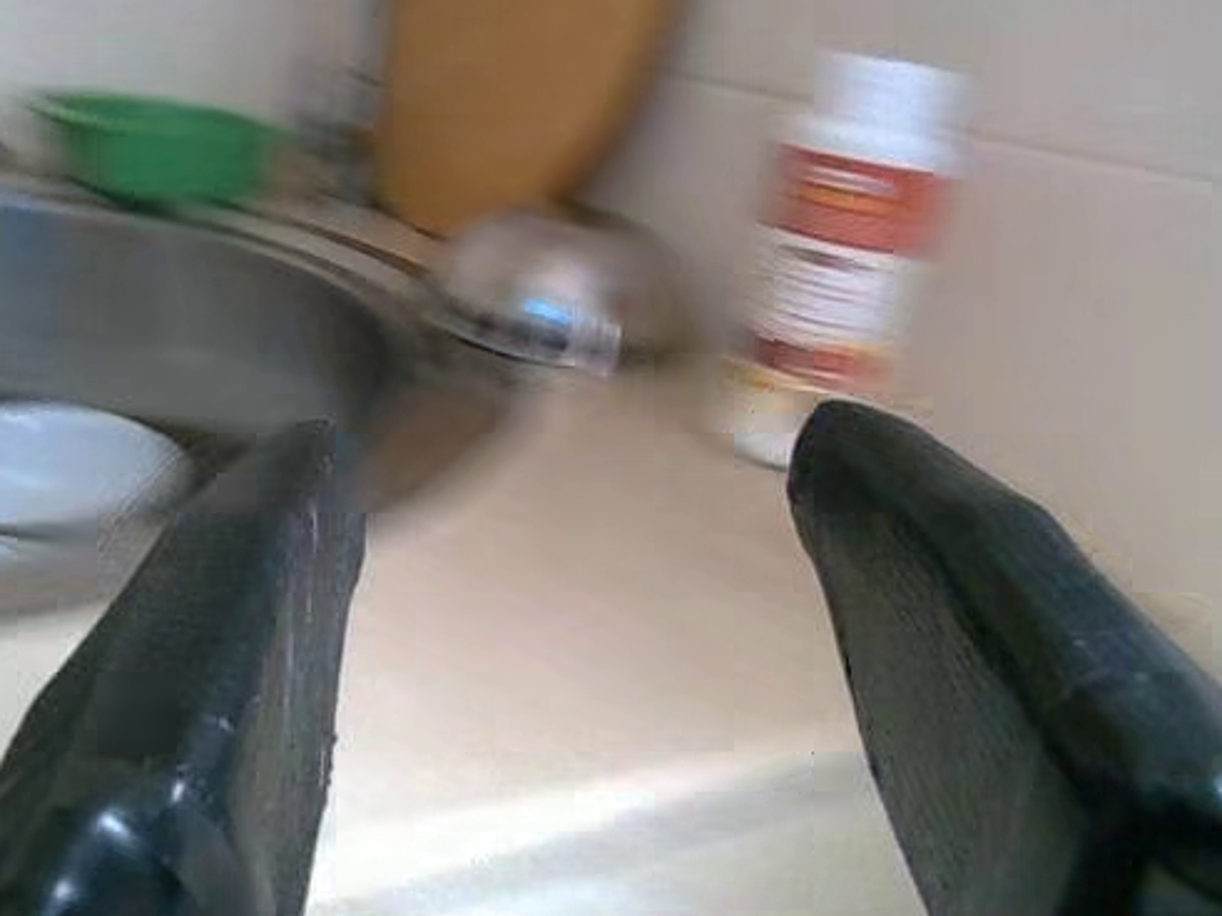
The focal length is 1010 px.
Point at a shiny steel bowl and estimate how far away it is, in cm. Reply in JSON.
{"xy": [548, 287], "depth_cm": 42.7}
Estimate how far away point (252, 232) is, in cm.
57.0
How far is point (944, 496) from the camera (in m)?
0.077
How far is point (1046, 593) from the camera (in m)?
0.065
